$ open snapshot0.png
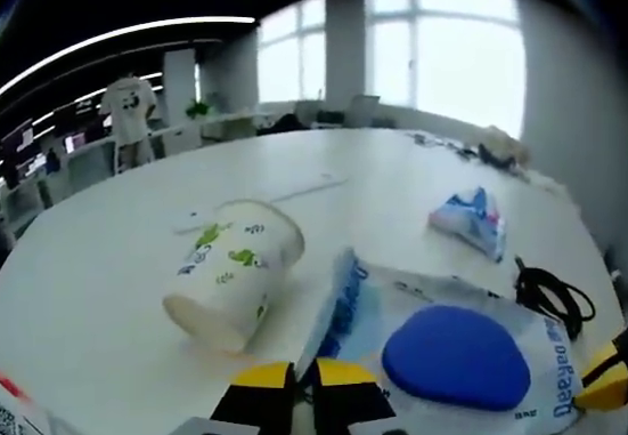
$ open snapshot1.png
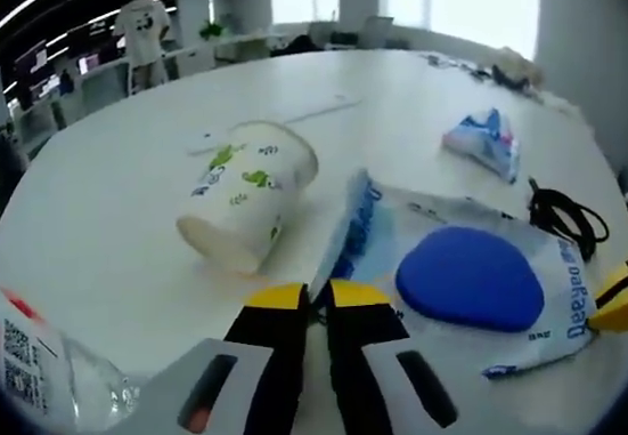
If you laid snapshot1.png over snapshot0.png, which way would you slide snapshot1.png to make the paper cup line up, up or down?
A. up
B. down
B
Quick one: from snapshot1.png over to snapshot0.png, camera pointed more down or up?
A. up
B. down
A
